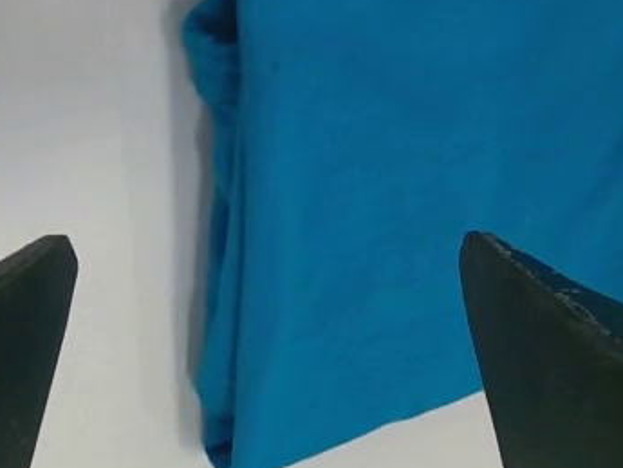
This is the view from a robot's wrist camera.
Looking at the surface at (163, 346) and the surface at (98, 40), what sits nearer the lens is the surface at (98, 40).
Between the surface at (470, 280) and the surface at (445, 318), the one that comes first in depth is the surface at (470, 280).
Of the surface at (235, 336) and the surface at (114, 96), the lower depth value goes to the surface at (114, 96).
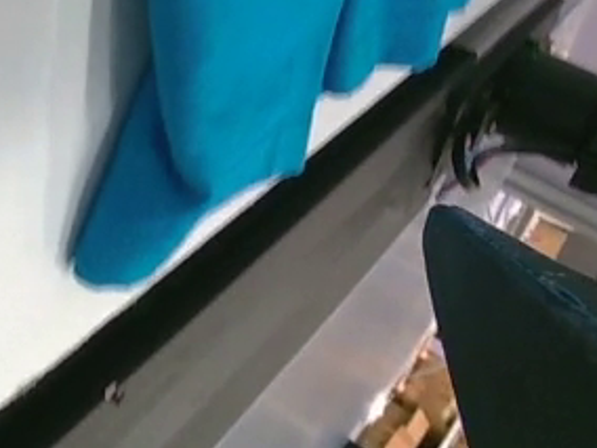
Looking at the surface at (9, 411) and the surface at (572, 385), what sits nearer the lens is the surface at (572, 385).
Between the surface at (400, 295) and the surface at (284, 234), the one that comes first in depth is the surface at (284, 234).
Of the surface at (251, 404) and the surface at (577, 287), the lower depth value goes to the surface at (577, 287).
